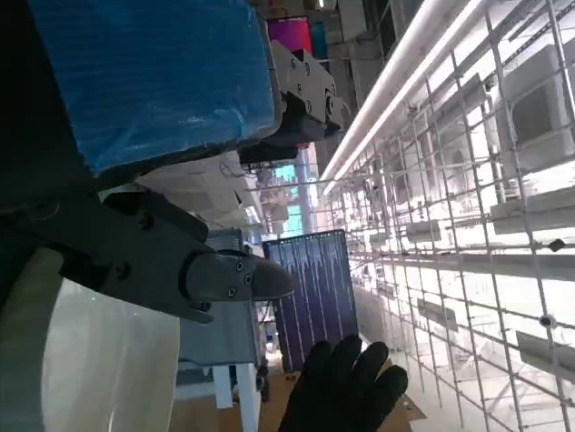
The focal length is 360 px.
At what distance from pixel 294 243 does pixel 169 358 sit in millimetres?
1125

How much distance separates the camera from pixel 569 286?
2.555m

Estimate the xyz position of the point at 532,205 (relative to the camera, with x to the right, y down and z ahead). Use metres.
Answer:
(1.884, -0.077, 2.719)

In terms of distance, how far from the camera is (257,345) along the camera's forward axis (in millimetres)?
1179

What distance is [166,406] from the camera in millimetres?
375

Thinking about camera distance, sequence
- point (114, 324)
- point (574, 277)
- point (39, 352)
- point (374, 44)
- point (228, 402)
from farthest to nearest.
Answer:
point (374, 44), point (574, 277), point (228, 402), point (114, 324), point (39, 352)

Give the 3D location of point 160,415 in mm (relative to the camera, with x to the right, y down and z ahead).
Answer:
(-132, 207, 366)

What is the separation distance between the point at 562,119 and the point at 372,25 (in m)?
2.906

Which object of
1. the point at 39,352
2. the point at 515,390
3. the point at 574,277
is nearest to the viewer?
the point at 39,352

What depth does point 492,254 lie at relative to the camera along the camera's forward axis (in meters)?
3.207

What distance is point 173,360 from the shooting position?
1.345 ft

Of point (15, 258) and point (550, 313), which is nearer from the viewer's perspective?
point (15, 258)

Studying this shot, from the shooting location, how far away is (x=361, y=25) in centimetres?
444.3

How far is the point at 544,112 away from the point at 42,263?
10.166 ft

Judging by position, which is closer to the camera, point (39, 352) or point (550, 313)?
point (39, 352)

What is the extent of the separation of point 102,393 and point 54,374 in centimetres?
8.1

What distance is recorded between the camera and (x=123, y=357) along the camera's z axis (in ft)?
1.262

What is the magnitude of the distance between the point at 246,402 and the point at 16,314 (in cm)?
127.1

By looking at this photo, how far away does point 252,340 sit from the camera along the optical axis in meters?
1.154

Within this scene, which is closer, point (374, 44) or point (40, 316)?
point (40, 316)

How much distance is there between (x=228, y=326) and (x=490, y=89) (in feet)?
9.771

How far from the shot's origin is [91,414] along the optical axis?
313 millimetres

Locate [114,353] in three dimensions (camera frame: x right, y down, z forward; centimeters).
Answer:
(-18.4, 14.5, 37.3)
